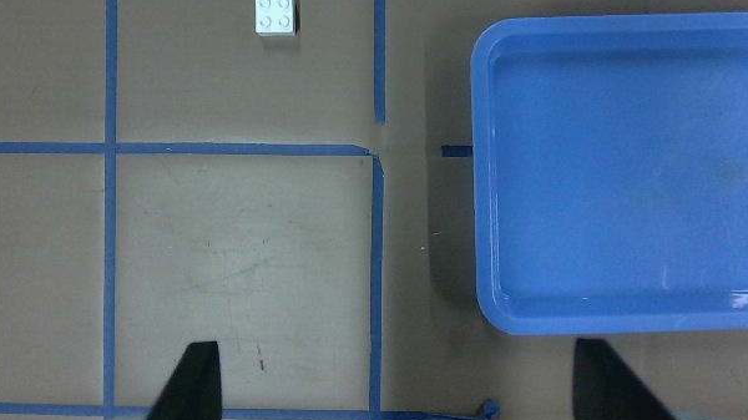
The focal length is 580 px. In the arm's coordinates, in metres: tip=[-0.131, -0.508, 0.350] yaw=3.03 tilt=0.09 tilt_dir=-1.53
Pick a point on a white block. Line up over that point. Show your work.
White block: pixel (274, 9)
Going straight down, the gripper lands at: (375, 198)
Offset right in the image ≈ -0.086 m
Offset up in the image ≈ 0.168 m
Image right, in the arm's axes = (cos(yaw), sin(yaw)) = (cos(3.03), sin(3.03)) = (-0.994, 0.111)
Image up, in the arm's axes = (-sin(yaw), cos(yaw)) = (-0.111, -0.994)
Move = offset right × image right + offset up × image up = -0.086 × (-0.994, 0.111) + 0.168 × (-0.111, -0.994) = (0.067, -0.177) m
Target = tip + move = (-0.131, -0.508) + (0.067, -0.177) = (-0.064, -0.685) m
Length of the move = √(0.067² + (-0.177)²) = 0.189 m
Already lined up (within 0.02 m)? 0.189 ≥ 0.02, so no
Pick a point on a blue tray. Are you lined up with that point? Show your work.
Blue tray: pixel (613, 119)
Going straight down, the gripper lands at: (375, 198)
Offset right in the image ≈ 0.211 m
Offset up in the image ≈ 0.069 m
Image right, in the arm's axes = (cos(yaw), sin(yaw)) = (cos(3.03), sin(3.03)) = (-0.994, 0.111)
Image up, in the arm's axes = (-sin(yaw), cos(yaw)) = (-0.111, -0.994)
Move = offset right × image right + offset up × image up = 0.211 × (-0.994, 0.111) + 0.069 × (-0.111, -0.994) = (-0.217, -0.045) m
Target = tip + move = (-0.131, -0.508) + (-0.217, -0.045) = (-0.348, -0.553) m
Length of the move = √((-0.217)² + (-0.045)²) = 0.222 m
Lined up (within 0.02 m)? 0.222 ≥ 0.02, so no
